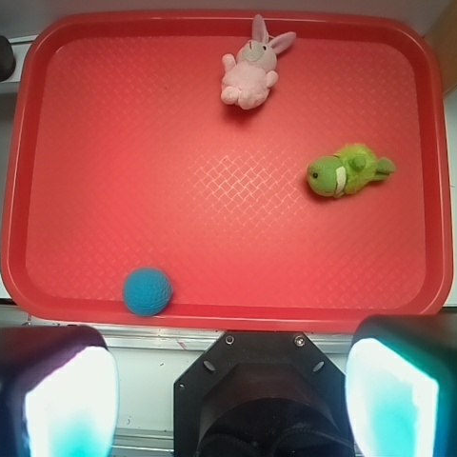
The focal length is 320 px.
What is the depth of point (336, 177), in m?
0.28
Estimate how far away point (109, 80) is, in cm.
30.8
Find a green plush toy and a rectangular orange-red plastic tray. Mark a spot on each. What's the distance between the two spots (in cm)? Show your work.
Green plush toy: pixel (346, 171), depth: about 27.8 cm
Rectangular orange-red plastic tray: pixel (101, 143), depth: about 30.3 cm
Difference across the image: about 23.1 cm
Depth difference = 30.3 - 27.8 = 2.5 cm
Straight-line distance = sqrt(difference across the image^2 + depth difference^2) = sqrt(23.1^2 + 2.5^2) = 23.2 cm
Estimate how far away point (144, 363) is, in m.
0.29
